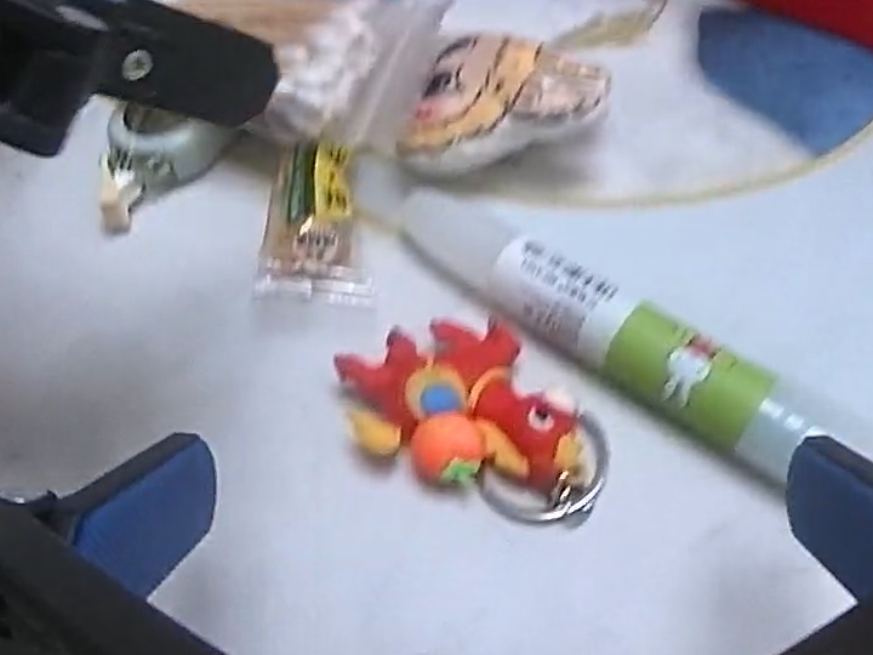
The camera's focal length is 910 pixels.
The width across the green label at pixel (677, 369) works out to 19 mm.
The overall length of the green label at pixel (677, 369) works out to 35 mm.
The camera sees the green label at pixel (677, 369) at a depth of 191 mm.
